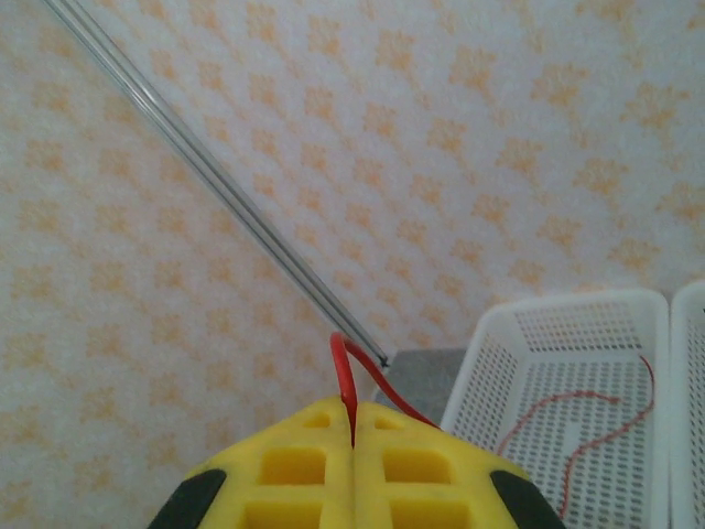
Does the camera see the point at (658, 503) from a shorter distance than the point at (554, 381)?
Answer:
yes
Does the camera see the point at (522, 398) from a shorter distance than the point at (644, 424)?
Answer:
no
Does the camera see the point at (572, 466) from a shorter distance than the point at (160, 503)?
Answer:
yes
please estimate depth for the point at (207, 51)
I need it in meters. Just the number.
Answer:
0.626
What's the as-the-crow-flies distance from the point at (554, 381) to the point at (207, 51), in meters? Just the number.
Answer:
0.719
